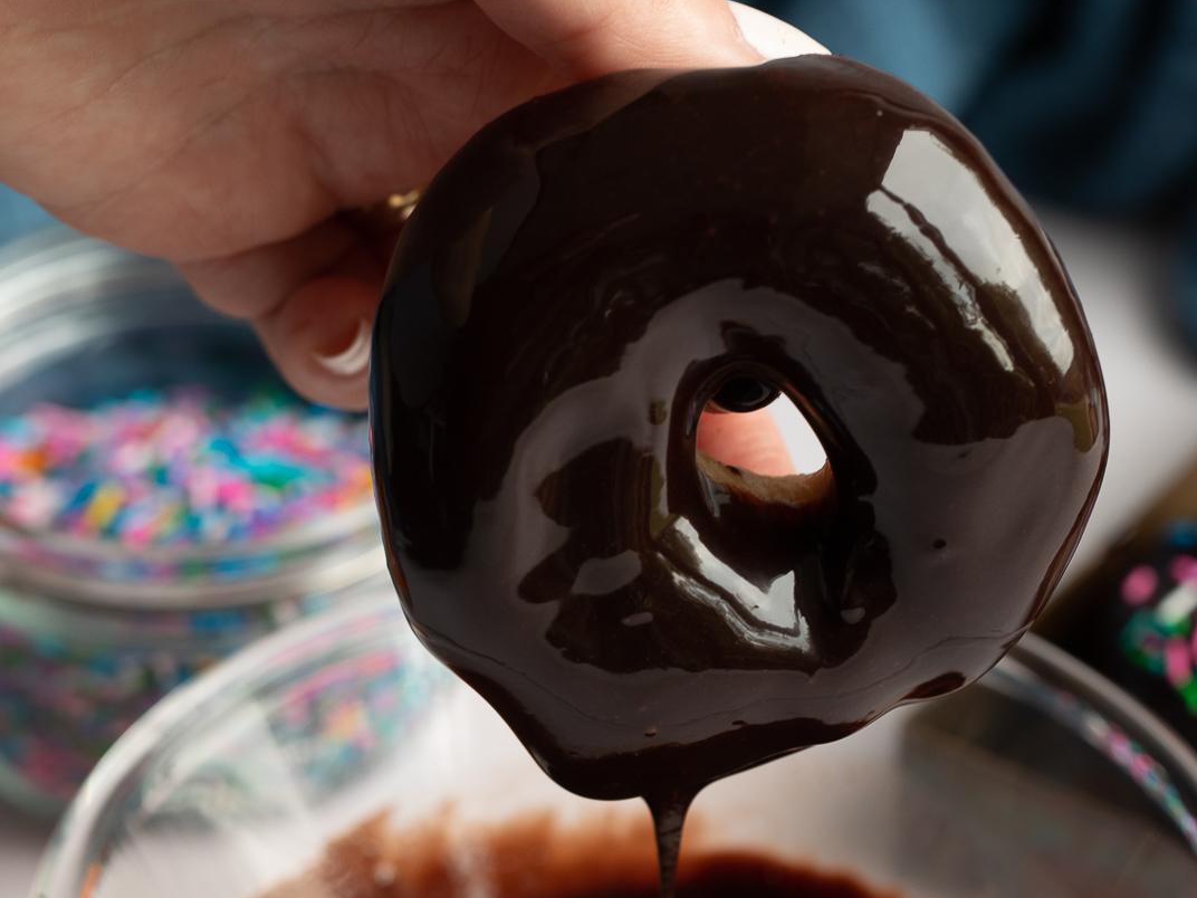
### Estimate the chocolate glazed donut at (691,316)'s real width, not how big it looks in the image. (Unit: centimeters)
Approximately 8.2 centimeters

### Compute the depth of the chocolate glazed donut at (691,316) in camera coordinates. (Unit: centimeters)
Approximately 32.9 centimeters

